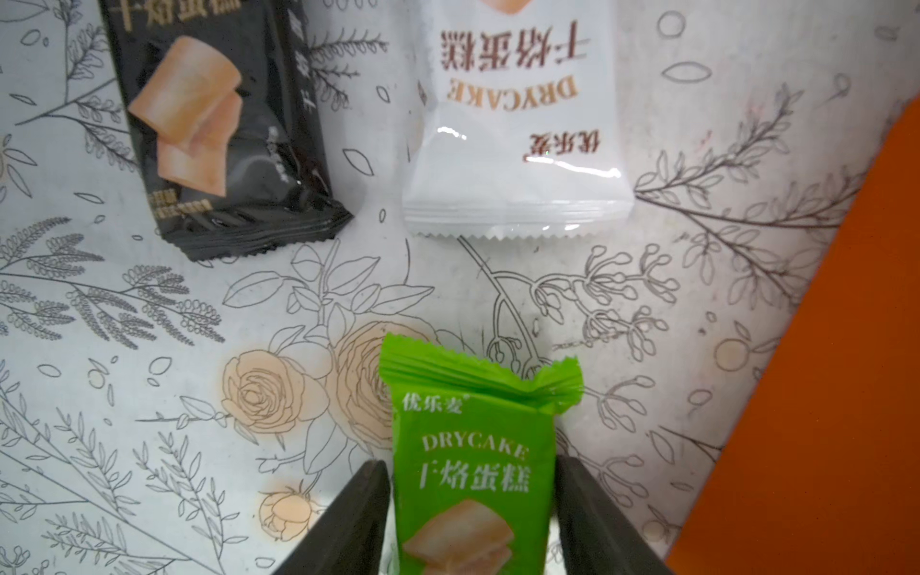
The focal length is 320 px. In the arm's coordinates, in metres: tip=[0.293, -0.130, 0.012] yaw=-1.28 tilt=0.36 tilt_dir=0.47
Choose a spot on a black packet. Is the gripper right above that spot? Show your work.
Black packet: at (224, 124)
Where the gripper would land: (465, 472)
Gap right in the image ≈ -0.055 m
Gap up in the image ≈ 0.088 m
Image right, in the arm's axes = (cos(yaw), sin(yaw)) = (cos(-1.28), sin(-1.28)) = (0.287, -0.958)
Image up, in the arm's axes = (-sin(yaw), cos(yaw)) = (0.958, 0.287)
Move = gap right × image right + gap up × image up = -0.055 × (0.287, -0.958) + 0.088 × (0.958, 0.287) = (0.069, 0.078) m
Goal = tip + move = (0.293, -0.130) + (0.069, 0.078) = (0.362, -0.052) m
Distance to move = √(0.069² + 0.078²) = 0.104 m
Lined up (within 0.02 m)? 0.104 ≥ 0.02, so no
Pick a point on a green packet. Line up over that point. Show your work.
Green packet: at (475, 428)
Where the gripper would land: (465, 472)
Gap right in the image ≈ 0.004 m
Gap up in the image ≈ 0.019 m
Image right, in the arm's axes = (cos(yaw), sin(yaw)) = (cos(-1.28), sin(-1.28)) = (0.287, -0.958)
Image up, in the arm's axes = (-sin(yaw), cos(yaw)) = (0.958, 0.287)
Move = gap right × image right + gap up × image up = 0.004 × (0.287, -0.958) + 0.019 × (0.958, 0.287) = (0.019, 0.002) m
Goal = tip + move = (0.293, -0.130) + (0.019, 0.002) = (0.312, -0.128) m
Distance to move = √(0.019² + 0.002²) = 0.019 m
Lined up to begin with (within 0.02 m)? 0.019 < 0.02, so yes
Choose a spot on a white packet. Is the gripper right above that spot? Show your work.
White packet: at (512, 124)
Where the gripper would land: (465, 472)
Gap right in the image ≈ 0.011 m
Gap up in the image ≈ 0.086 m
Image right, in the arm's axes = (cos(yaw), sin(yaw)) = (cos(-1.28), sin(-1.28)) = (0.287, -0.958)
Image up, in the arm's axes = (-sin(yaw), cos(yaw)) = (0.958, 0.287)
Move = gap right × image right + gap up × image up = 0.011 × (0.287, -0.958) + 0.086 × (0.958, 0.287) = (0.086, 0.014) m
Goal = tip + move = (0.293, -0.130) + (0.086, 0.014) = (0.379, -0.116) m
Distance to move = √(0.086² + 0.014²) = 0.087 m
Lined up (within 0.02 m)? 0.087 ≥ 0.02, so no
